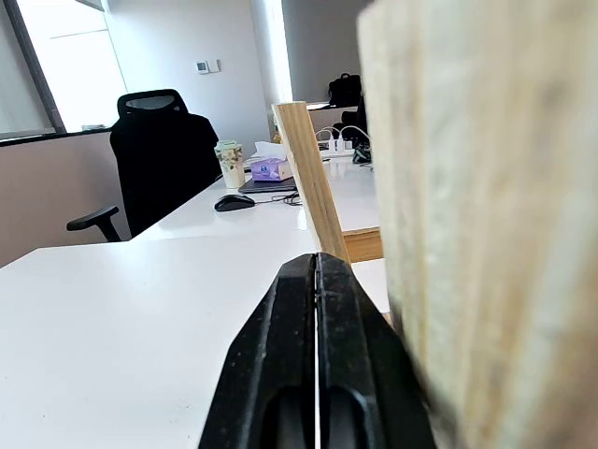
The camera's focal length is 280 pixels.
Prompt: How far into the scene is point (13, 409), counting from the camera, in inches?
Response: Depth: 10.1 in.

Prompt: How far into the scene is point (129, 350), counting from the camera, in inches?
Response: Depth: 12.4 in.

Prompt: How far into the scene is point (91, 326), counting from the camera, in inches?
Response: Depth: 14.1 in.

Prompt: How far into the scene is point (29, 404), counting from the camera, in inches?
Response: Depth: 10.2 in.

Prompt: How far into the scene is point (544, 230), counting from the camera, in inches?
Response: Depth: 1.4 in.

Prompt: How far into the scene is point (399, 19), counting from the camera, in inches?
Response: Depth: 1.9 in.

